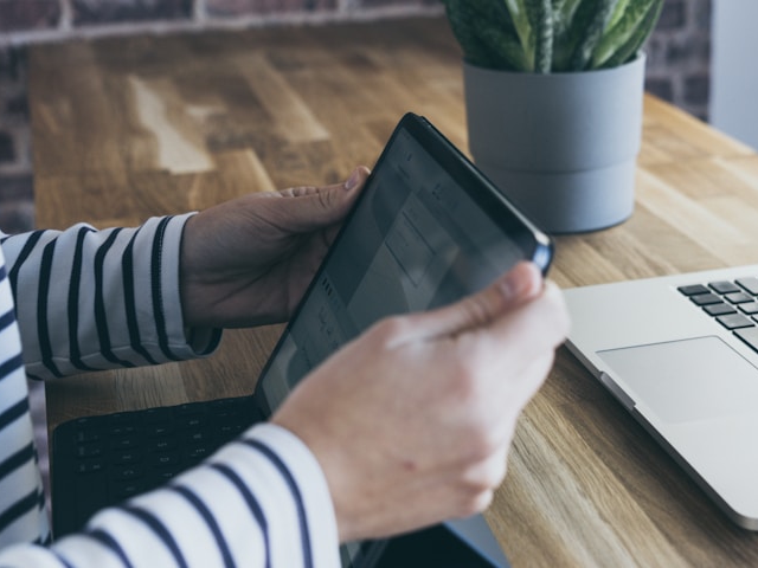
Operator: 0.083 m wide hole, the grey plant pot located at [559, 141] pass or not
Return a boolean.
Robot: false
